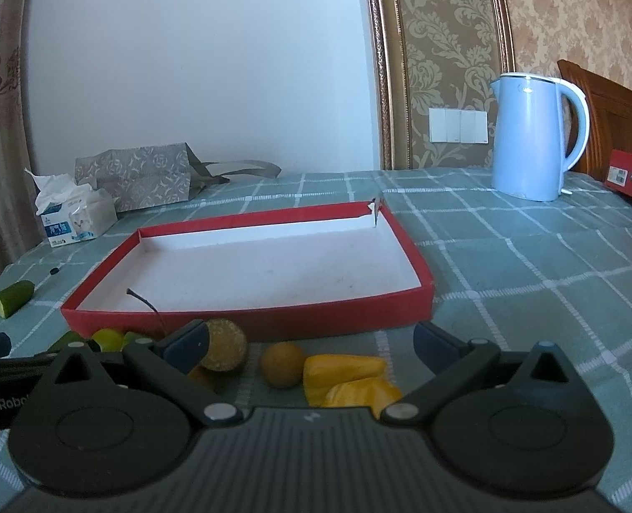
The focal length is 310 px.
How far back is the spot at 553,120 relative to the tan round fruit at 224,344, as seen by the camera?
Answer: approximately 21.7 cm
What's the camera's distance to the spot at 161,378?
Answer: approximately 6.7 cm
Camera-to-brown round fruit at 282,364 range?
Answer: approximately 17.4 cm
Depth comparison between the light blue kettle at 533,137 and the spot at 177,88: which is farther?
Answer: the spot at 177,88
